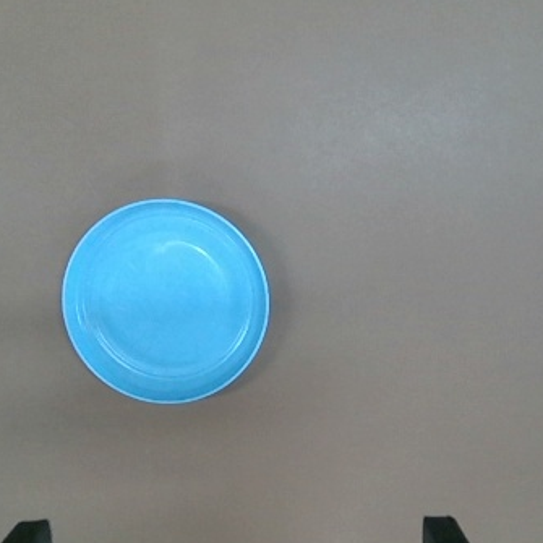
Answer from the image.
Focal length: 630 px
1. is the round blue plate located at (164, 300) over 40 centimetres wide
Nope
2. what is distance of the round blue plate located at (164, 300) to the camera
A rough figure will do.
Approximately 62 centimetres
